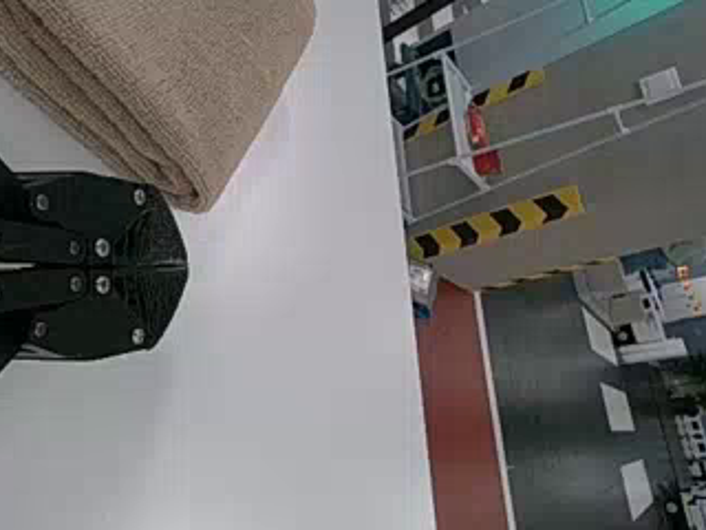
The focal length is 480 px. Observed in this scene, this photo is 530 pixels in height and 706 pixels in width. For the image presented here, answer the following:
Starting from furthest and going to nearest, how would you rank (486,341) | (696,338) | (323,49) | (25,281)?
(696,338), (486,341), (323,49), (25,281)

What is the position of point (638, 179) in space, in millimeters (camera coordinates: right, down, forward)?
(1063, -317, 1784)

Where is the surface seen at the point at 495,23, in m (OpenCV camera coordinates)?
(0.709, -1.207, 2.380)

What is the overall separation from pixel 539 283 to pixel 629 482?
9.614 feet

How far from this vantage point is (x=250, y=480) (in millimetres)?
248

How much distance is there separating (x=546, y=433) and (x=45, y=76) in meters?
3.974

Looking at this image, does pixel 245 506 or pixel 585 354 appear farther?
pixel 585 354

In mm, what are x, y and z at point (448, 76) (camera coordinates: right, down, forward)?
(402, -792, 2005)

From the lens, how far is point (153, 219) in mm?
177

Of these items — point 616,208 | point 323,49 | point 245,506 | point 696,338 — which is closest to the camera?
point 245,506

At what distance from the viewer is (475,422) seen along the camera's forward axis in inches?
103.75

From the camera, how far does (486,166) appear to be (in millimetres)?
1927

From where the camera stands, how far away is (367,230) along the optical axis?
1.345 feet

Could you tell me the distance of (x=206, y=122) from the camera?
0.229m

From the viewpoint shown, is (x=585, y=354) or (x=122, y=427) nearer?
(x=122, y=427)

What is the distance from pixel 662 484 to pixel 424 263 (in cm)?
810.1

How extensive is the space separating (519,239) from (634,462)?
18.655 feet

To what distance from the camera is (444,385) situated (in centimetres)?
246.3

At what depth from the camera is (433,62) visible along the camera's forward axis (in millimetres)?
2538

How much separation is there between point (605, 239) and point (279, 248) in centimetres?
228.1

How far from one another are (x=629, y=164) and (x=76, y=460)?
2.042 meters

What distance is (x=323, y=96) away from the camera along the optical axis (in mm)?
417

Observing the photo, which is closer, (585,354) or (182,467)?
(182,467)
